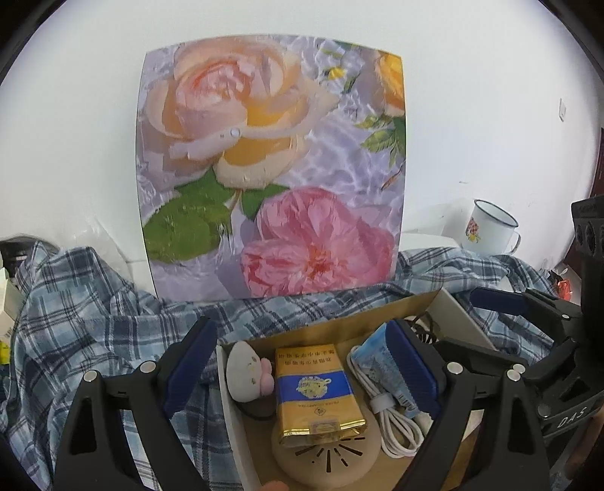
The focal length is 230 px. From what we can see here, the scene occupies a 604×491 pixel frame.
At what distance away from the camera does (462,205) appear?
42.4 cm

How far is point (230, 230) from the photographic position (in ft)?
0.74

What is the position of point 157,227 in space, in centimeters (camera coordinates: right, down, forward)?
(-15.1, -2.8, 20.8)

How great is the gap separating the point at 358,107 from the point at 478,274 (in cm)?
29.6

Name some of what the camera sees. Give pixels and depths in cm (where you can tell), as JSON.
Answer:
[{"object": "white cable", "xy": [393, 427]}, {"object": "white plush toy", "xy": [247, 372], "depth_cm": 14.2}, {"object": "blue plaid shirt", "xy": [94, 314]}, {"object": "white enamel mug", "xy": [491, 227], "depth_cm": 30.8}, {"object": "cardboard box", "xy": [332, 329], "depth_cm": 19.8}, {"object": "blue tissue pack", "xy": [378, 363], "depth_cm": 15.7}]

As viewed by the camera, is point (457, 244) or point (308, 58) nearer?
point (308, 58)

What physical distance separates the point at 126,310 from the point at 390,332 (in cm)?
25.2

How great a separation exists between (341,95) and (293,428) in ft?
0.94

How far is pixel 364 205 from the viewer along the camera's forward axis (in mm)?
245

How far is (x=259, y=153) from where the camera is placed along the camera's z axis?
206 mm

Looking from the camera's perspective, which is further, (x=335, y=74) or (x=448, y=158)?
(x=448, y=158)

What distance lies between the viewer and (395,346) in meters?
0.10

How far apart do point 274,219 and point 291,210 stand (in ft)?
0.06

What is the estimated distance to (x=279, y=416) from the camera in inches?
4.87

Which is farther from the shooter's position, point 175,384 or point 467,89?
point 467,89

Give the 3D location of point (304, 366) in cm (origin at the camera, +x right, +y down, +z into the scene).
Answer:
(0.2, 8.7, 16.7)

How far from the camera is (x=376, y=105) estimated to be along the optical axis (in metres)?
0.21

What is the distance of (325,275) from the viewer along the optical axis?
0.26 metres
